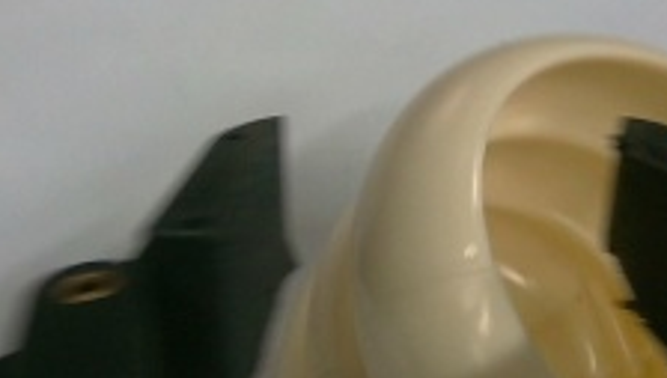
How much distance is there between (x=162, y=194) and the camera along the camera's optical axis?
0.614 feet

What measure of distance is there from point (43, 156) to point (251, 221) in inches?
4.84

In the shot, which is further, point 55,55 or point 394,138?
point 55,55

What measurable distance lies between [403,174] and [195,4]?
6.07 inches

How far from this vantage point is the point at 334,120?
0.215 meters

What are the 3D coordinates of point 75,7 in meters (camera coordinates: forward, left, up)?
(0.212, 0.083, 0.059)

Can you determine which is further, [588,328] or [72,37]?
[72,37]

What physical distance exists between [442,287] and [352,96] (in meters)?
0.144

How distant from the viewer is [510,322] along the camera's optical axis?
0.082m

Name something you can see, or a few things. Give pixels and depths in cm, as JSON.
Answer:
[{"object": "cup wall", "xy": [415, 281], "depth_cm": 8.8}]

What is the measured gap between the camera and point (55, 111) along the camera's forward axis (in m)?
0.192

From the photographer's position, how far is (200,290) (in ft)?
0.246

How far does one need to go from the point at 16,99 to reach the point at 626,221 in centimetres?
16.8

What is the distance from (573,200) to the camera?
0.155 m

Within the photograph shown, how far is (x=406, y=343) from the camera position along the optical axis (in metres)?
0.089

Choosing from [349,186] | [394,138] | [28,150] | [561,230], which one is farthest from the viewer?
[349,186]

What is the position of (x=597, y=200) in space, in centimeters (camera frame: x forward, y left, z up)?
(15.3, -6.4, -0.3)

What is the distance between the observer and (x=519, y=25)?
0.871 feet
